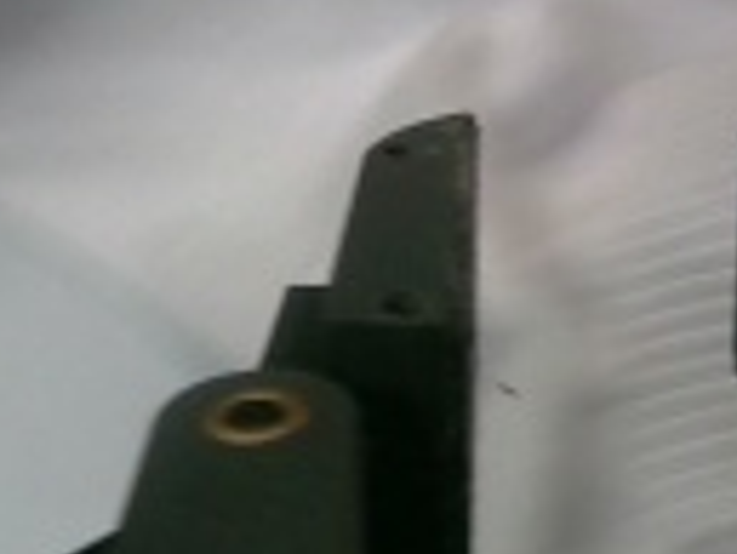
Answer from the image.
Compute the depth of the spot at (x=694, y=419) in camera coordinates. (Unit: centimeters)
14 centimeters
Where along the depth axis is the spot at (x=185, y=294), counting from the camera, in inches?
7 inches
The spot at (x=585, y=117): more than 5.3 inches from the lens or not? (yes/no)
yes
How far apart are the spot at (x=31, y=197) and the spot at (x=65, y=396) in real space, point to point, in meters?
0.04 meters
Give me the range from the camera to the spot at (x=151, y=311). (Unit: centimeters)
19 centimeters
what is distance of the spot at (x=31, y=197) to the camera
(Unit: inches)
8 inches
